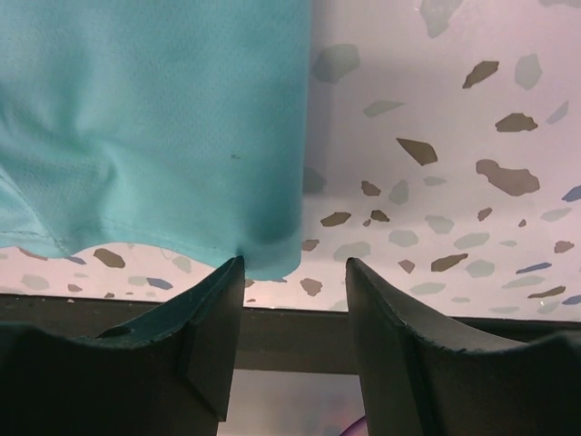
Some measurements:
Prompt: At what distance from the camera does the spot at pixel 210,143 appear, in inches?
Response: 4.4 inches

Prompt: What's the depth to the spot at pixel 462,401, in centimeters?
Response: 5.3 centimeters

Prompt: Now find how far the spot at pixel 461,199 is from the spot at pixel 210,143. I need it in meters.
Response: 0.101 meters

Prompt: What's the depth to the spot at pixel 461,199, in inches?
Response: 5.7 inches

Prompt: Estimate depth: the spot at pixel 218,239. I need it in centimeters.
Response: 14.9 centimeters

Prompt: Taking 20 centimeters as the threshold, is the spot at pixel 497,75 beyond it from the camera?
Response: no

